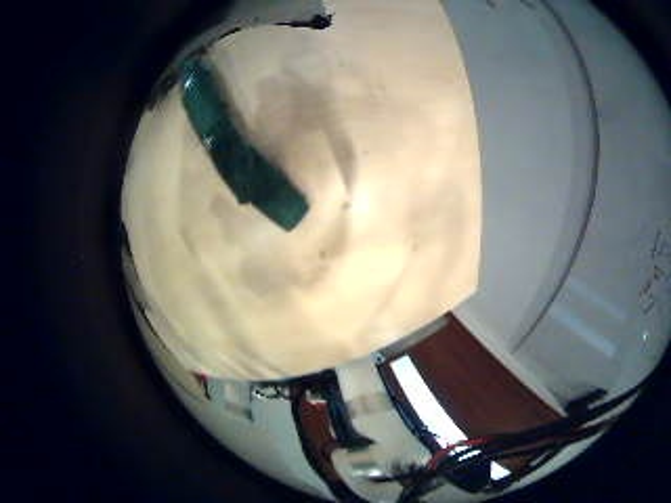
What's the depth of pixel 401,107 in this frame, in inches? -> 6.0
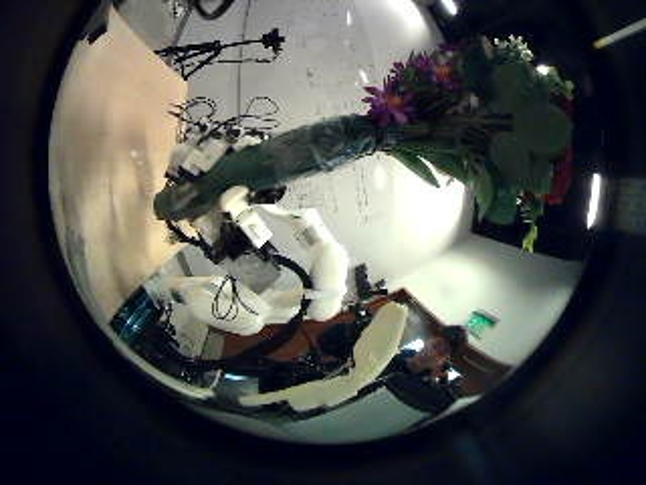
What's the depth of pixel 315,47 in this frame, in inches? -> 46.5
